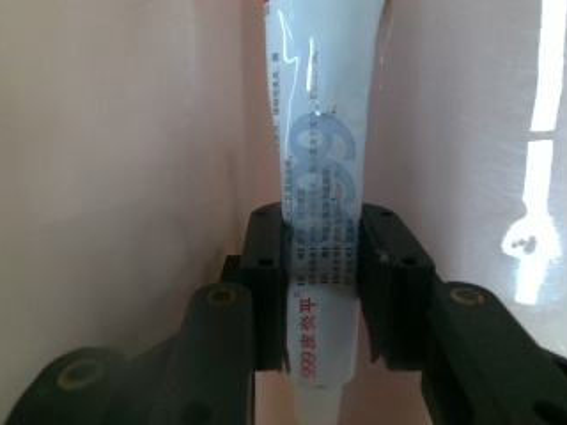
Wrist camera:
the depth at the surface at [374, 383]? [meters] Maybe 0.134m.
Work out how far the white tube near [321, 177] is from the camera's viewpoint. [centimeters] About 8.9cm.
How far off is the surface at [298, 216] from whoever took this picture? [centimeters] 9.2cm from the camera.
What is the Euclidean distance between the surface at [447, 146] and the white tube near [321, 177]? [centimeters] Straight line: 5.0cm.
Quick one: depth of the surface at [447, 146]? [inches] It's 4.5in away.
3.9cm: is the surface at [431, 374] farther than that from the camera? yes
